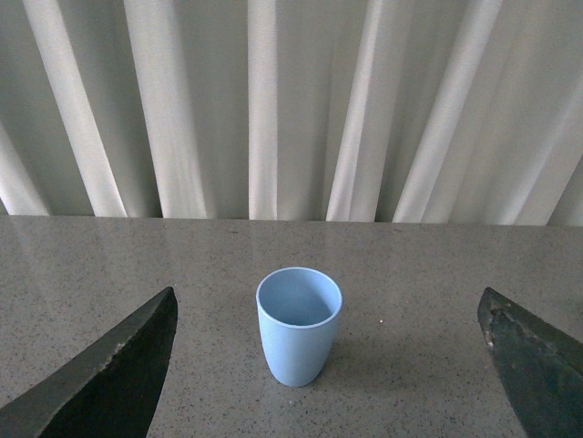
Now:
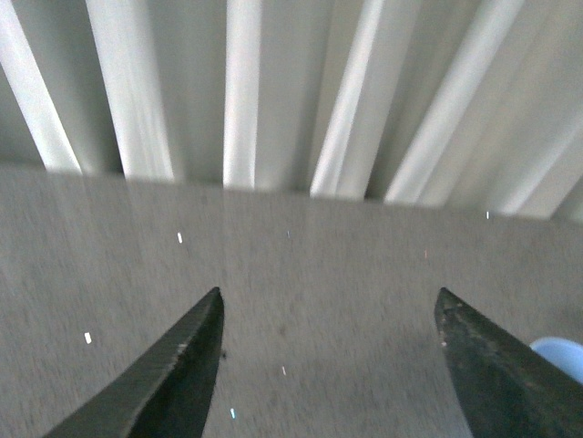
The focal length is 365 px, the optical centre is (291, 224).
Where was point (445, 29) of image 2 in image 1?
[427, 73]
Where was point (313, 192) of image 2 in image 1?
[329, 219]
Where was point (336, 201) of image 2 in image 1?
[350, 223]
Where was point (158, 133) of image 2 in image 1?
[193, 178]
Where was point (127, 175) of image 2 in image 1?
[167, 216]
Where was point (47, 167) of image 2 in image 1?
[98, 216]
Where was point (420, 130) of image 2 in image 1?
[417, 156]
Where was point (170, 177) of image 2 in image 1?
[203, 215]
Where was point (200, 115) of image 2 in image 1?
[228, 160]
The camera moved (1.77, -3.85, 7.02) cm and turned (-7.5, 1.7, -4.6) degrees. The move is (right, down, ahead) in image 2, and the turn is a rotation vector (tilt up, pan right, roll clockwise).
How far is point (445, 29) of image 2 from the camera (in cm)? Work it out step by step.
Same point in image 1: (427, 73)
Lens distortion: small
Without the rotation = (427, 73) rotated by (7.5, -1.7, 4.6) degrees = (437, 28)
Shift in x = 437 - 445 = -8 px, too small to triangulate
Depth ~ 43.5 cm
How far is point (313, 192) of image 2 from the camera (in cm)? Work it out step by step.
Same point in image 1: (329, 219)
Lens distortion: small
Without the rotation = (329, 219) rotated by (7.5, -1.7, 4.6) degrees = (321, 174)
Shift in y = 174 - 192 = -18 px
Pixels from centre = 174 - 224 = -50 px
Depth = (focal length * move down - pixels from centre * move ahead) / shift = (365 * (-3.85) - (-50) * 7.02) / (-18) = (-1405.25 - (-351)) / (-18) = -1054.25 / (-18) = 58.6 cm
